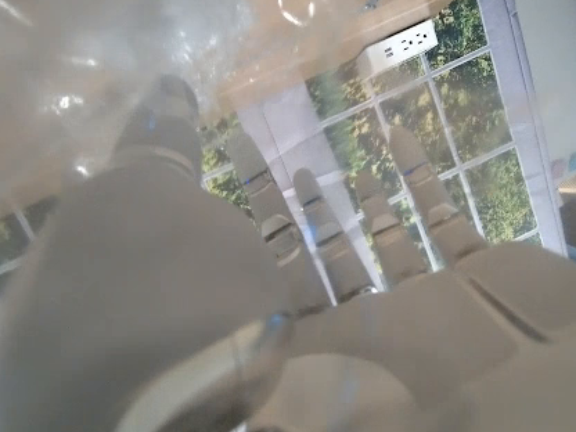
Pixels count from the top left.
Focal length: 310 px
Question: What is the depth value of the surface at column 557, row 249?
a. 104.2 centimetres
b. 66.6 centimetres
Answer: b

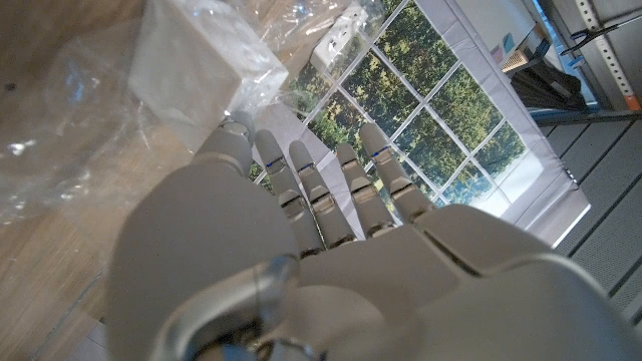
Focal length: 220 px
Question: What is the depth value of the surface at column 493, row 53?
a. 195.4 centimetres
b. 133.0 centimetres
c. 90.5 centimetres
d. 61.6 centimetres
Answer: b

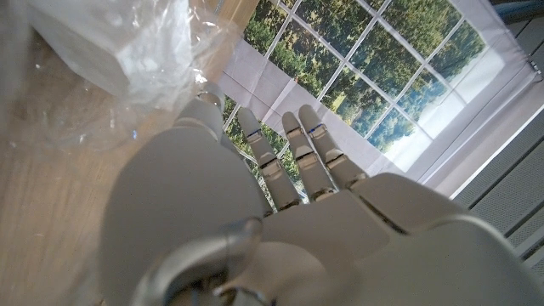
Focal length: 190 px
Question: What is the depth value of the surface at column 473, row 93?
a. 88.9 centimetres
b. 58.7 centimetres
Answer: b

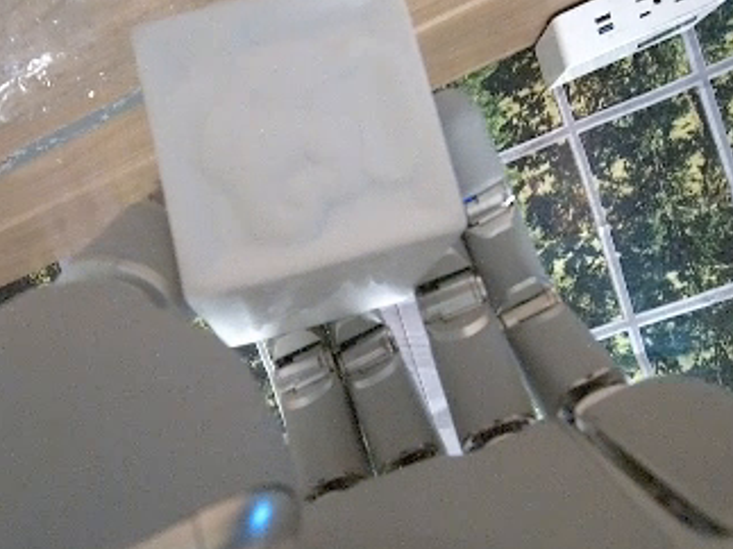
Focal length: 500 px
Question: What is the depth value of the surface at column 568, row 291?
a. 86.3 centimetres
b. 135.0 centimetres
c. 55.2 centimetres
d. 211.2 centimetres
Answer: c

